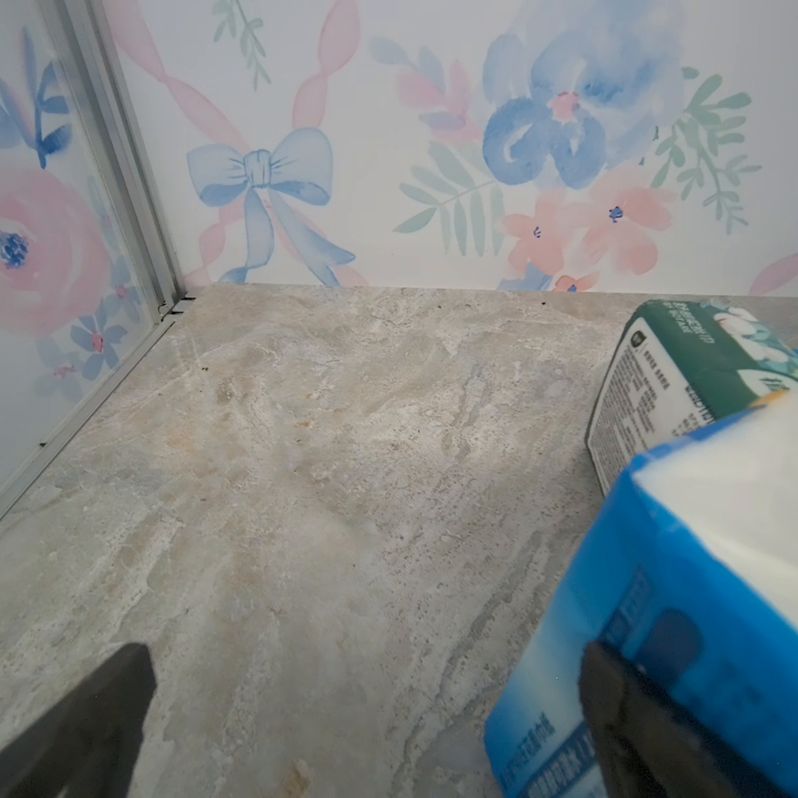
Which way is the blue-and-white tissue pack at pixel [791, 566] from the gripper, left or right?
Right

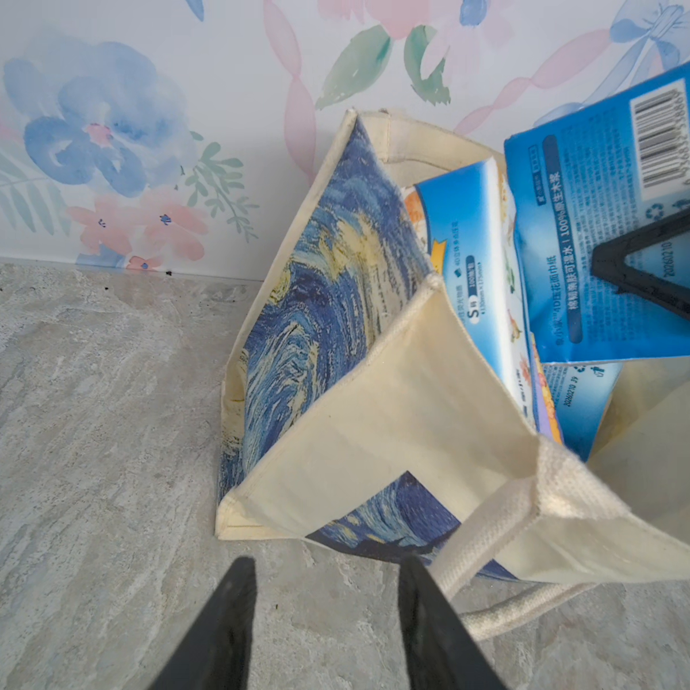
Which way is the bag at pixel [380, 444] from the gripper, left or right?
Right

